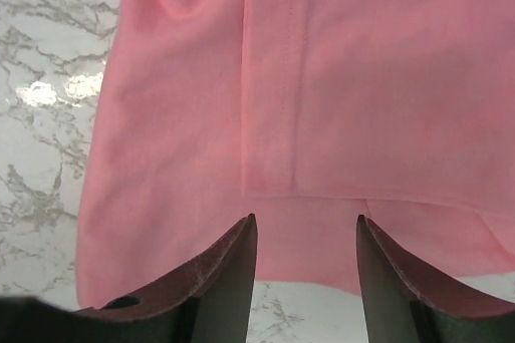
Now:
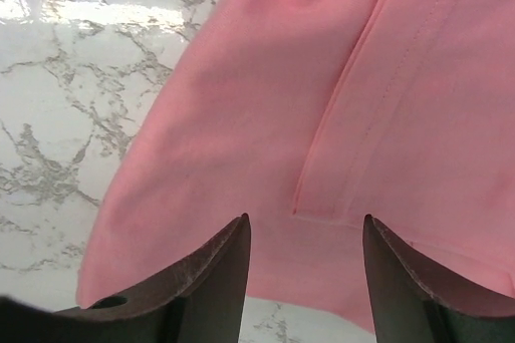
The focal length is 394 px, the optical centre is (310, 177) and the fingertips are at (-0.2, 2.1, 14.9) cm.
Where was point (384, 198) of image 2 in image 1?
[323, 163]
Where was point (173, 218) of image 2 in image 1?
[142, 217]
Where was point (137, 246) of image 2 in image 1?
[116, 247]
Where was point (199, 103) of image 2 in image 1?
[129, 114]
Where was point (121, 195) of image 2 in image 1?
[91, 205]
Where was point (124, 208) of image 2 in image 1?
[97, 216]
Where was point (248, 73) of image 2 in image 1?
[160, 79]
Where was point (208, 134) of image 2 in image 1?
[147, 139]
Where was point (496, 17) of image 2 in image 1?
out of view
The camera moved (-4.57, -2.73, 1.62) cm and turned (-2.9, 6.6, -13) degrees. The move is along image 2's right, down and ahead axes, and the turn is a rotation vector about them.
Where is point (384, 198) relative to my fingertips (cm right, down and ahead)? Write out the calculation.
Same point in image 1: (323, 163)
Lens distortion: small
With the camera's turn undone = (323, 163) rotated by (2.9, -6.6, 13) degrees = (283, 141)
Shift in x = 283 − 384 = -101 px
Pixels from centre = 283 − 310 = -27 px
Depth = (focal length × move right − pixels from centre × move ahead) / shift = (394 × (-4.57) − (-27) × 1.62) / (-101) = (-1800.58 − (-43.74)) / (-101) = -1756.84 / (-101) = 17.4 cm
Right of the camera = (x − centre x) × depth / focal length = (384 − 310) × 17.4 / 394 = 3.3 cm
Down from the camera = (y − centre y) × depth / focal length = (198 − 177) × 17.4 / 394 = 0.9 cm
From the fingertips = (right, down, depth) − fingertips = (3.3, 0.9, 17.4) − (-0.2, 2.1, 14.9) = (3.5, -1.2, 2.5) cm
Between the fingers? no
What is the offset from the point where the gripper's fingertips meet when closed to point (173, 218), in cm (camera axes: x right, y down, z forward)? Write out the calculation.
Same point in image 1: (142, 217)
Lens distortion: small
With the camera's turn undone = (142, 217) rotated by (2.9, -6.6, 13) degrees = (83, 153)
Shift in x = 83 − 173 = -90 px
Pixels from centre = 83 − 310 = -227 px
Depth = (focal length × move right − pixels from centre × move ahead) / shift = (394 × (-4.57) − (-227) × 1.62) / (-90) = (-1800.58 − (-367.74)) / (-90) = -1432.84 / (-90) = 15.9 cm
Right of the camera = (x − centre x) × depth / focal length = (173 − 310) × 15.9 / 394 = -5.5 cm
Down from the camera = (y − centre y) × depth / focal length = (218 − 177) × 15.9 / 394 = 1.7 cm
From the fingertips = (right, down, depth) − fingertips = (-5.5, 1.7, 15.9) − (-0.2, 2.1, 14.9) = (-5.3, -0.4, 1.0) cm
Between the fingers? no
